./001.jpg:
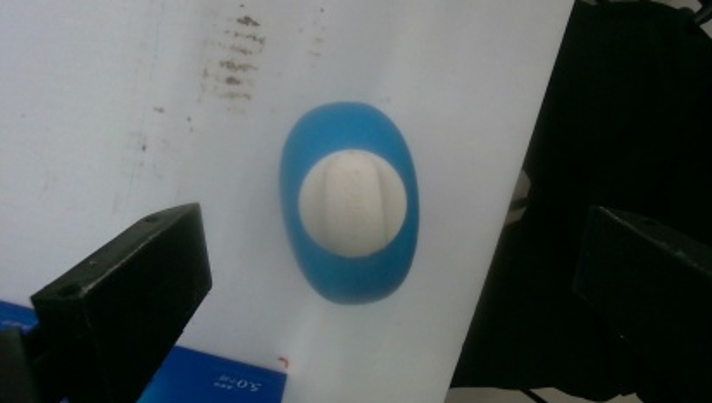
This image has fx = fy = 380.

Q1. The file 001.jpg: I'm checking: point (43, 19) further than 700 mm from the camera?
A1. no

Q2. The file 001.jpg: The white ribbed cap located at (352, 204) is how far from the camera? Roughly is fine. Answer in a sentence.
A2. It's roughly 109 mm from the lens.

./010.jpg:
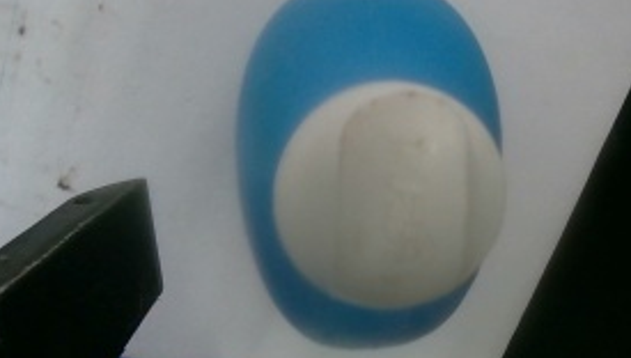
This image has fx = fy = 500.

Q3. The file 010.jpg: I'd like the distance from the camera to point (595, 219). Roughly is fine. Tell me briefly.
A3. 369 mm from the camera.

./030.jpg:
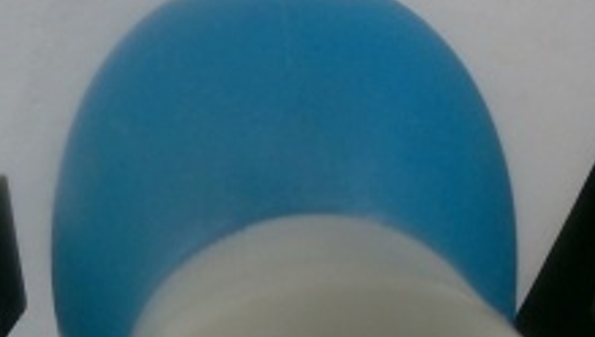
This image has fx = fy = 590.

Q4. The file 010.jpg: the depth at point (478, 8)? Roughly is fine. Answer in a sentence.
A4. Its depth is about 237 mm.

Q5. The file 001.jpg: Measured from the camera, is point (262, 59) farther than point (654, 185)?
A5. no

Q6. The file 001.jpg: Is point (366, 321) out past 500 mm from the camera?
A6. no

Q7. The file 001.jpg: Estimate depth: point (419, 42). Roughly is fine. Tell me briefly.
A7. Roughly 288 mm.

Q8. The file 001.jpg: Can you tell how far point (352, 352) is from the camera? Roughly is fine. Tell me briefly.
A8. Estimated at 311 mm.

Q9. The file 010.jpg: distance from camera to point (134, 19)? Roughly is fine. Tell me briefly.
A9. Approximately 241 mm.

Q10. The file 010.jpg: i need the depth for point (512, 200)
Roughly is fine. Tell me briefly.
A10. Estimated at 258 mm.

